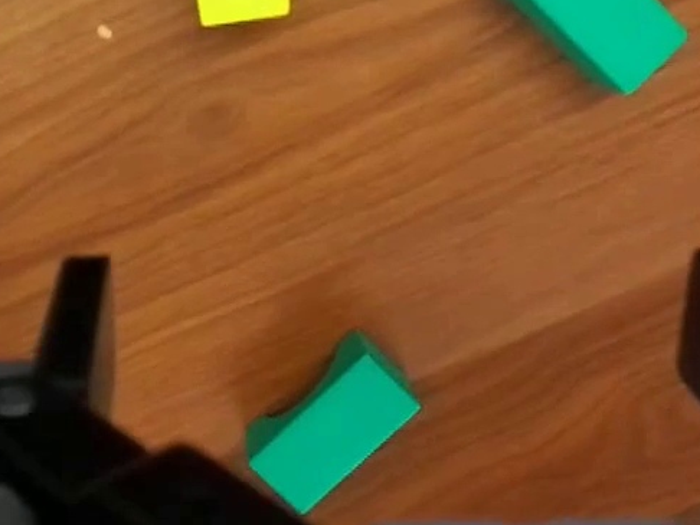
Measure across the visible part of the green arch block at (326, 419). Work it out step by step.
True size ≈ 3.2 cm
Edges: (303, 395), (364, 460)
Apparent size = √((364 − 303)² + (460 − 395)²) = 89 px
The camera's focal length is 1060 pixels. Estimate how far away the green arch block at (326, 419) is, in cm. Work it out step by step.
Distance = focal length × true size ÷ apparent size = 1060 × 3.2 ÷ 89 = 38.1 cm
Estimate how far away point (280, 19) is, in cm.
38.3
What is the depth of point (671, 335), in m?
0.408
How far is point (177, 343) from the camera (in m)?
0.398
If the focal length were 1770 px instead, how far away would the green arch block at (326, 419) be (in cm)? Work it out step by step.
Distance = focal length × true size ÷ apparent size = 1770 × 3.2 ÷ 89 = 63.6 cm
